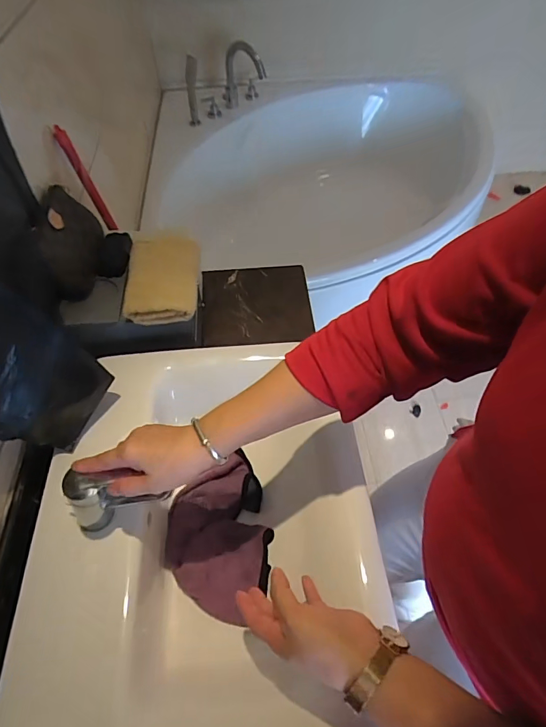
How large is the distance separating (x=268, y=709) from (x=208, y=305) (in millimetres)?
675

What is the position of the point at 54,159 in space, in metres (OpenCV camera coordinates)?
(-0.441, -0.412, 0.858)

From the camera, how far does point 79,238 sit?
788mm

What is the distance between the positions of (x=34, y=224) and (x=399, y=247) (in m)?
1.10

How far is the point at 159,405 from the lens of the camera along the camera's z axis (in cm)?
68.6

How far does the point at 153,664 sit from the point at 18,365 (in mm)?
391

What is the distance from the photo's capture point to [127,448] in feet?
1.43

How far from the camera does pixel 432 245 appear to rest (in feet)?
4.92

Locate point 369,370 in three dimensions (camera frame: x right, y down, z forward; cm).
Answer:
(9.0, 0.7, 39.3)

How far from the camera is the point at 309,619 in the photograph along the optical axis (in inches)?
14.53

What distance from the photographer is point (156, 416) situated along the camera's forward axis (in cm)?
67.9

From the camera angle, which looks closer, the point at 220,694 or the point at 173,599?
the point at 220,694

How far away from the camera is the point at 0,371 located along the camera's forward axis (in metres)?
0.49

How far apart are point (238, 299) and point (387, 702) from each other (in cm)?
75.7

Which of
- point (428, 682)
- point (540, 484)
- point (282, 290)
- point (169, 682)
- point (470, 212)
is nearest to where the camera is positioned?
point (540, 484)

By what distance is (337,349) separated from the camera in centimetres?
39.5

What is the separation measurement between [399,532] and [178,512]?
0.34m

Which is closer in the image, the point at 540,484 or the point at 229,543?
the point at 540,484

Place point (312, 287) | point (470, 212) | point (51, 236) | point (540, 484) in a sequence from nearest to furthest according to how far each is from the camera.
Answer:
point (540, 484) < point (51, 236) < point (312, 287) < point (470, 212)

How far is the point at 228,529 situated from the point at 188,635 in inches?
5.67

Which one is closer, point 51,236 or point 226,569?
point 226,569

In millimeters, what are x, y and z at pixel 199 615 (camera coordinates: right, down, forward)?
(-99, 339, 571)

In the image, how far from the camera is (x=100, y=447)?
63.1cm
